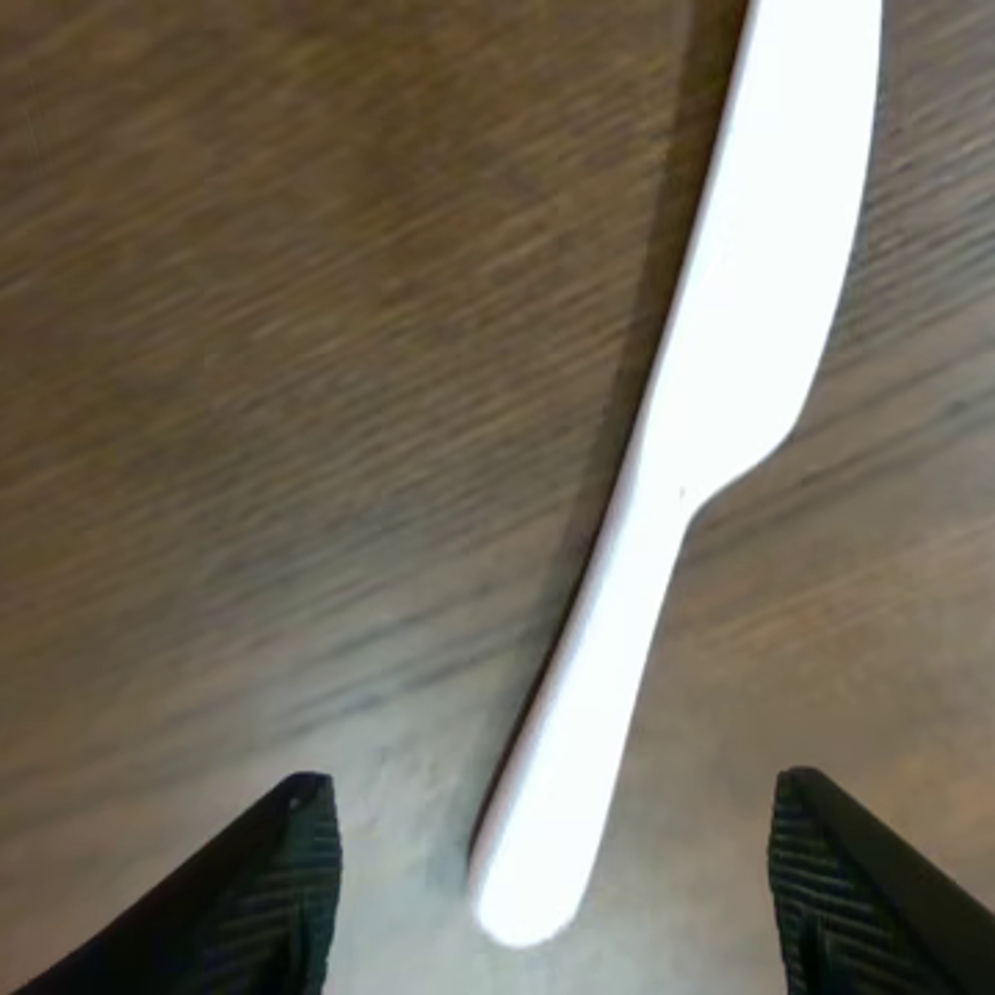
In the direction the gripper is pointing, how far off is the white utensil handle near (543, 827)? 4.7 centimeters
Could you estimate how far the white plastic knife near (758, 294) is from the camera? 12.1 centimeters
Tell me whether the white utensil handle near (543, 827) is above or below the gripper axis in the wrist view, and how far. Down by 5.1 centimeters
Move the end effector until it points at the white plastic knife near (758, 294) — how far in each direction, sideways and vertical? Right by 2.8 centimeters / up by 4.4 centimeters
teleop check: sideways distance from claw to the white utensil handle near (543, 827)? Left by 0.2 centimeters
